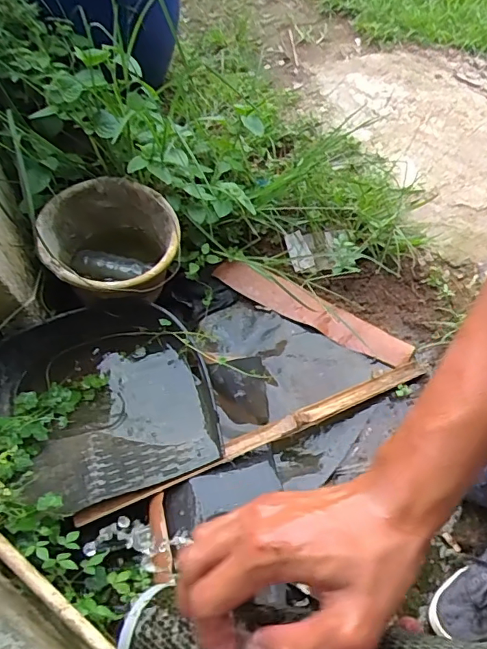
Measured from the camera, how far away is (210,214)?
1.085 m

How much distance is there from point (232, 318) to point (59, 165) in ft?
1.560

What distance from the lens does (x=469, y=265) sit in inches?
47.48

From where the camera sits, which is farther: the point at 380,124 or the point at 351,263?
the point at 380,124

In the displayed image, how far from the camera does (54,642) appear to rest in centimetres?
65.1

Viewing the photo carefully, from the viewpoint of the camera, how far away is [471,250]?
48.05 inches

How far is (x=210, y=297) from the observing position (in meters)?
1.144

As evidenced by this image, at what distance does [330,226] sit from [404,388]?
436 mm

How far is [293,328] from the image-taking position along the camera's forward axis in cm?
114.1

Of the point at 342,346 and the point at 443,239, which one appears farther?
the point at 443,239

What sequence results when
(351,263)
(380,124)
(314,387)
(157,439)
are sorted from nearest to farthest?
(157,439), (314,387), (351,263), (380,124)

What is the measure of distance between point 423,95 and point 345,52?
0.347m

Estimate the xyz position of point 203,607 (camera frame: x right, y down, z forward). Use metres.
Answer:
(-0.020, 0.141, 0.251)

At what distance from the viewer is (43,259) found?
935 millimetres

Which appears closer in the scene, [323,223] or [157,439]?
[157,439]

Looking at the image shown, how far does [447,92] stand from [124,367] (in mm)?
1299

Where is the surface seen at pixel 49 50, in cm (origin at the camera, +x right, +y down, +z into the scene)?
(-39.9, -56.3, 103.0)

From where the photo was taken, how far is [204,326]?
1100mm

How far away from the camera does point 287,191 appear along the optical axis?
3.920 ft

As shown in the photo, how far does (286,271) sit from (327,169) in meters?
0.317

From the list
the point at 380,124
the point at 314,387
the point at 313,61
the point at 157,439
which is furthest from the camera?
the point at 313,61

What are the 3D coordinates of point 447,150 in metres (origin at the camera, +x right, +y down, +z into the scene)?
(0.570, -0.486, 1.400)

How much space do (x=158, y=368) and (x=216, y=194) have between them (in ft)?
1.333
